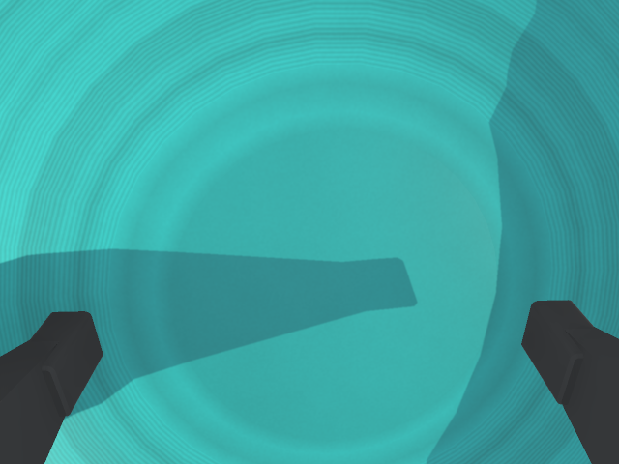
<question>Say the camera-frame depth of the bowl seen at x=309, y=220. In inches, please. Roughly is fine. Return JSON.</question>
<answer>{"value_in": 4}</answer>
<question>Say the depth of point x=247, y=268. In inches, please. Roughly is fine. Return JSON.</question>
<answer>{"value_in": 4}</answer>
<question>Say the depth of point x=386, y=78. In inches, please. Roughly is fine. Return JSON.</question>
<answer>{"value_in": 4}</answer>
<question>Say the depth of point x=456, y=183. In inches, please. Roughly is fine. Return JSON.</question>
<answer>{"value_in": 4}</answer>
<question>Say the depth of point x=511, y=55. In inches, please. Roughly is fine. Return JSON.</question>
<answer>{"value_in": 3}</answer>
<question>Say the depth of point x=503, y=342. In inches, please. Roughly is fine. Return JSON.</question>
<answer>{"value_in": 4}</answer>
